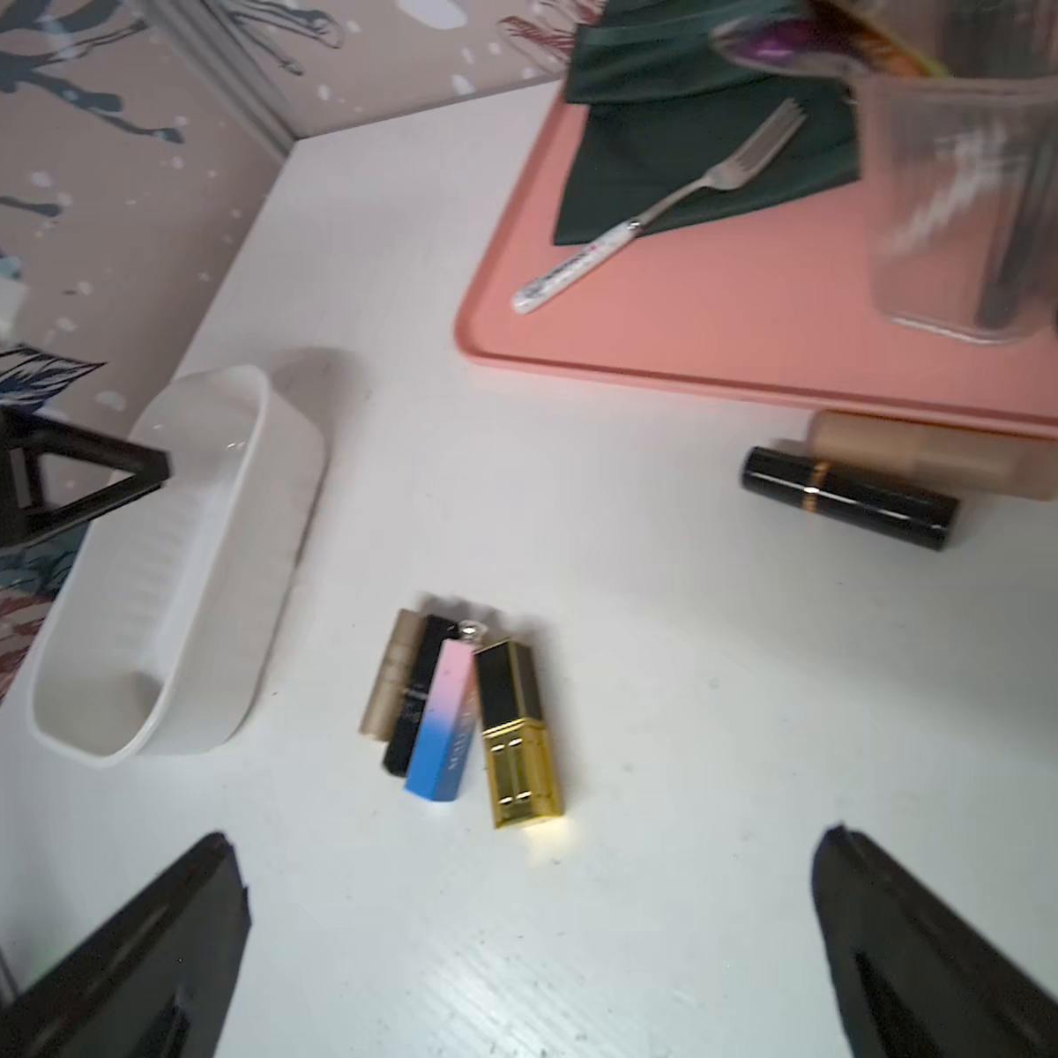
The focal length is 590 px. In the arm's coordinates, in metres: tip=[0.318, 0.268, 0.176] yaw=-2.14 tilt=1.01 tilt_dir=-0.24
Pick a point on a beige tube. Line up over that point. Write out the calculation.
Beige tube: pixel (944, 457)
Where the gripper would land: (732, 855)
Gap right in the picture ≈ 0.099 m
Gap up in the picture ≈ 0.127 m
Picture right, in the arm's axes = (cos(yaw), sin(yaw)) = (cos(-2.14), sin(-2.14)) = (-0.539, -0.842)
Picture up, in the arm's axes = (-sin(yaw), cos(yaw)) = (0.842, -0.539)
Move = gap right × picture right + gap up × picture up = 0.099 × (-0.539, -0.842) + 0.127 × (0.842, -0.539) = (0.054, -0.152) m
New position = tip + move = (0.318, 0.268) + (0.054, -0.152) = (0.372, 0.116) m
Length of the move = √(0.054² + (-0.152)²) = 0.161 m
Lined up before the move (within 0.02 m)? 0.161 ≥ 0.02, so no
